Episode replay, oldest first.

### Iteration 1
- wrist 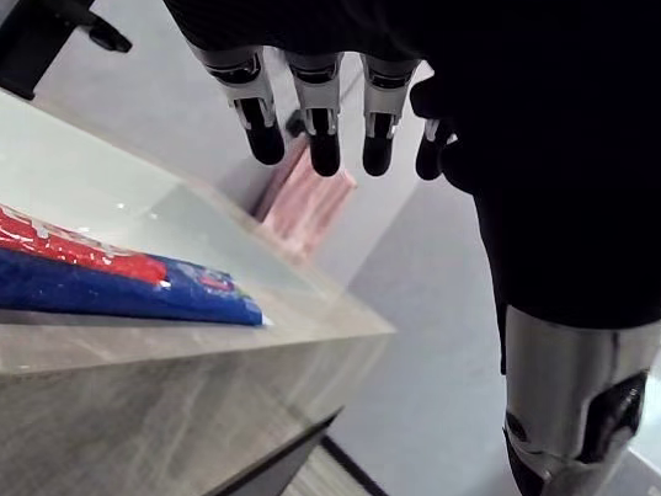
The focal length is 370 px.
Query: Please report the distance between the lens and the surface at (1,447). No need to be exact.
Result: Approx. 10cm.
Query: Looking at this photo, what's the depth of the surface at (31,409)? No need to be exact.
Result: Approx. 10cm.

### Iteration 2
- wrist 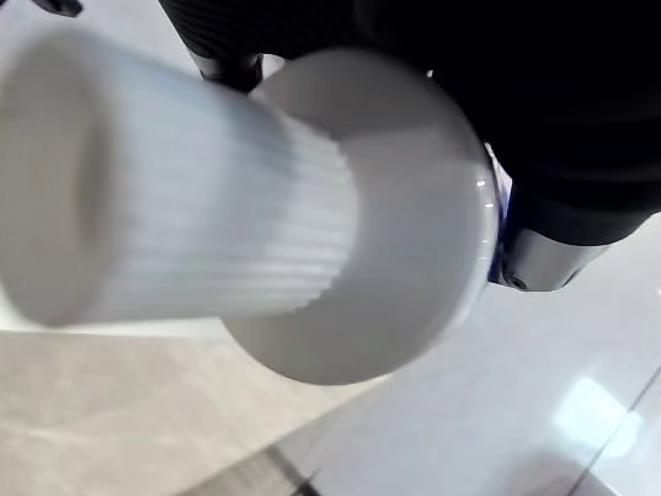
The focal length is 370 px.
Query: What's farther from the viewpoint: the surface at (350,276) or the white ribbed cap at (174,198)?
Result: The surface at (350,276).

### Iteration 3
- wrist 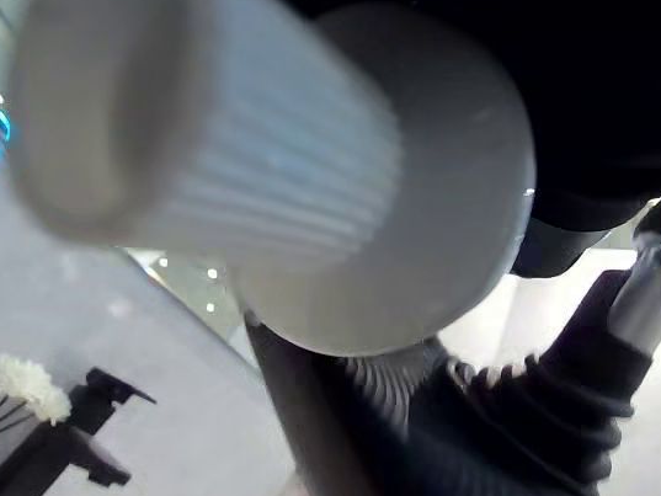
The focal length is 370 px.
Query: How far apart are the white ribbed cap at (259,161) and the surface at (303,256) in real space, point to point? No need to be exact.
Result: Approx. 2cm.
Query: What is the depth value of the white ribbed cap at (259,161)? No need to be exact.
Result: Approx. 5cm.
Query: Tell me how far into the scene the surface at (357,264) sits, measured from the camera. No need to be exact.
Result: Approx. 7cm.
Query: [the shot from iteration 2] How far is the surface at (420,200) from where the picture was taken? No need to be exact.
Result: Approx. 7cm.
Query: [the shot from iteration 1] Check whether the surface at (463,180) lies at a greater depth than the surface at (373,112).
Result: Nope.
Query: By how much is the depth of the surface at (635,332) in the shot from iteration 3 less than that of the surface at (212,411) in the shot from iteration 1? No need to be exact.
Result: 5cm.
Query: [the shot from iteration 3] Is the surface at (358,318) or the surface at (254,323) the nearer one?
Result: The surface at (358,318).
